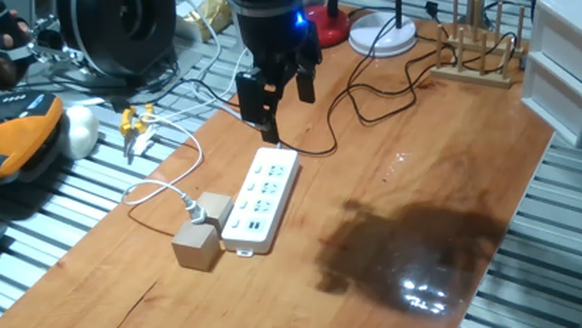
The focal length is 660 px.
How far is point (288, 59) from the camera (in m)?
0.772
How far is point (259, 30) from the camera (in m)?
0.711
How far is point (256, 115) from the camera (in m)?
0.751
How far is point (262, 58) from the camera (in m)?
0.735
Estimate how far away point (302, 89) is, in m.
0.854
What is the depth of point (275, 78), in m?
0.760
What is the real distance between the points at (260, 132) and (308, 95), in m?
0.099
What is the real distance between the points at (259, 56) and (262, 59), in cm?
0.4
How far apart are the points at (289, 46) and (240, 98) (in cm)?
8.0
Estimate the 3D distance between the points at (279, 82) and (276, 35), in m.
0.061
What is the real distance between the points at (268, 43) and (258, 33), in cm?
1.5
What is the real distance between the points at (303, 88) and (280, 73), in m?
0.094
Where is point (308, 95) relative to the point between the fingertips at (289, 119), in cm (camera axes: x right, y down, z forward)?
2.2, -3.5, 1.6
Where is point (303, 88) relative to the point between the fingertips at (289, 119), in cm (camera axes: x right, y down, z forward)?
1.7, -4.3, 1.1
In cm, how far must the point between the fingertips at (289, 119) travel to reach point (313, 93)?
4.8
